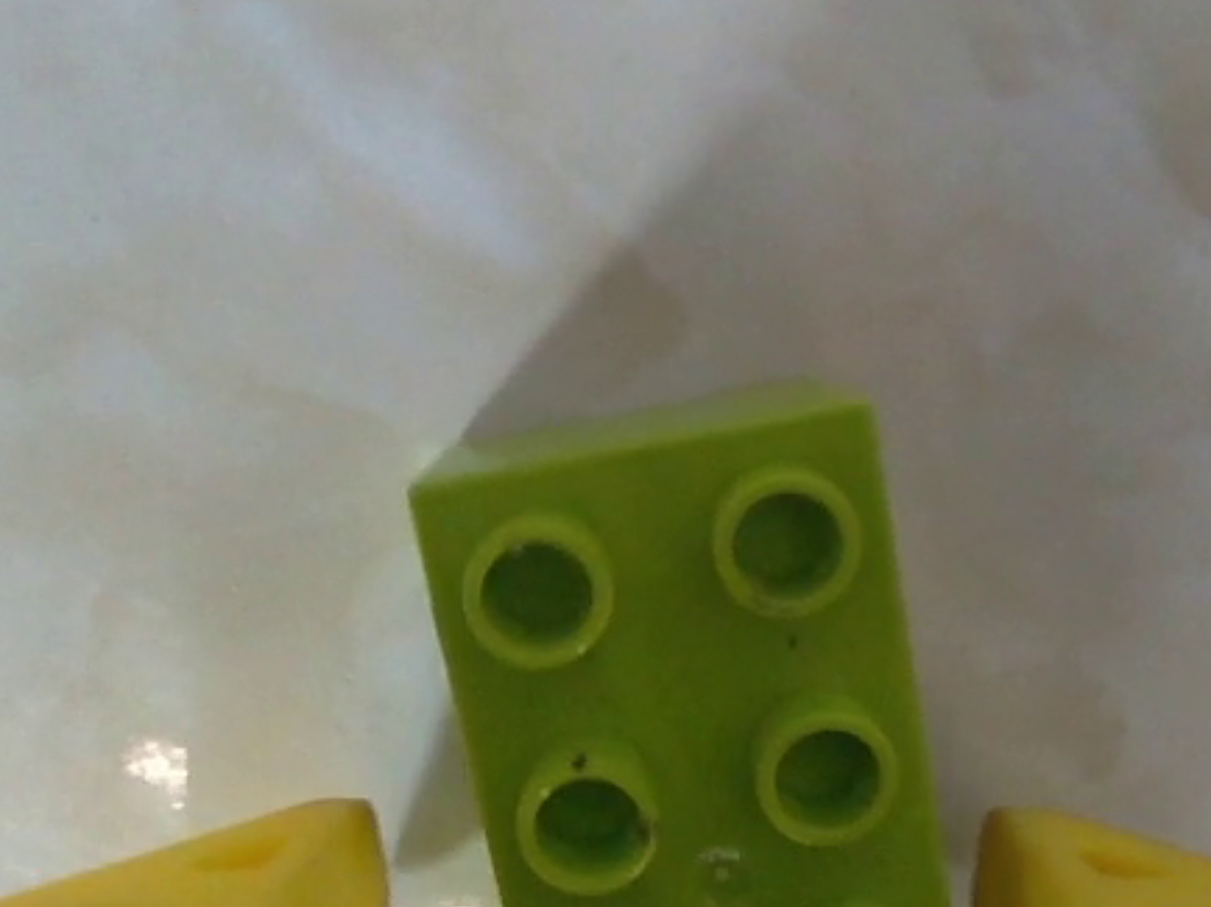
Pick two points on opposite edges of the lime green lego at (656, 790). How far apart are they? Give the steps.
Real size ≈ 3.0 cm
Endpoints: (488, 820), (922, 744)
Size in the image = √((922 − 488)² + (820 − 744)²) = 441 px
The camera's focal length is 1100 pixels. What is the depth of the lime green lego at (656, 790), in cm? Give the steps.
Distance = focal length × real size ÷ size in the image = 1100 × 3.0 ÷ 441 = 7.5 cm
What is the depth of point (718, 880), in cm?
7.6
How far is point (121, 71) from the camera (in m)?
0.085
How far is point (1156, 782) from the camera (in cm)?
9.9
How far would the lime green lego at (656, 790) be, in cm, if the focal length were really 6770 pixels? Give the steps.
Distance = focal length × real size ÷ size in the image = 6770 × 3.0 ÷ 441 = 46.1 cm
